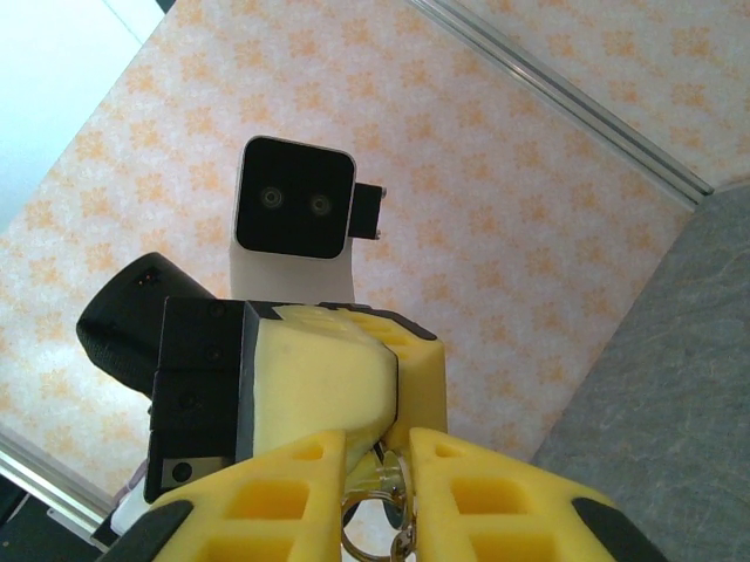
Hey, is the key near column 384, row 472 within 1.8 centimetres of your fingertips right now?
yes
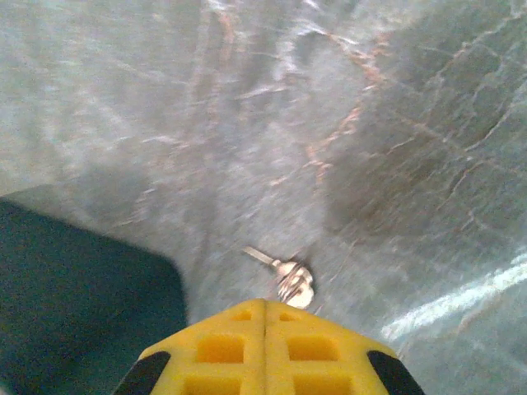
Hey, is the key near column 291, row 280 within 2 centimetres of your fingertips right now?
no
